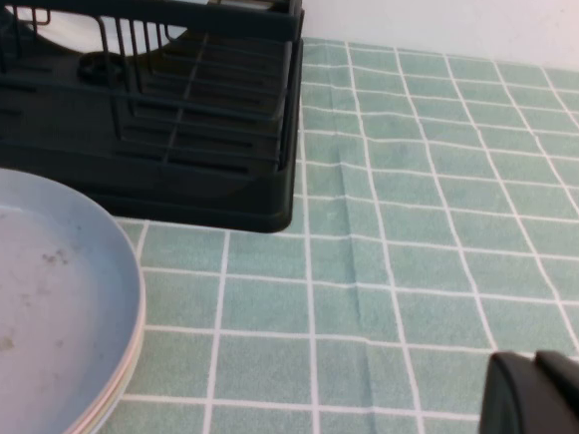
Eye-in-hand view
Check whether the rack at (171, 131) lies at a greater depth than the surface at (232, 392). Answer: yes
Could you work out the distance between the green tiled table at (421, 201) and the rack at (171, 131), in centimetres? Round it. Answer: Estimated: 18 centimetres.
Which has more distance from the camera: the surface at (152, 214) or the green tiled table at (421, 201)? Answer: The green tiled table at (421, 201) is further.
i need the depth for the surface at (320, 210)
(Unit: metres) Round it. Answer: Looks like 0.40 metres.
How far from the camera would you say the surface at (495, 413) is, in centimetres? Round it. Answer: I'd estimate 11 centimetres.
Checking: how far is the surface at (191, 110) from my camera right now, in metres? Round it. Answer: Approximately 0.44 metres.
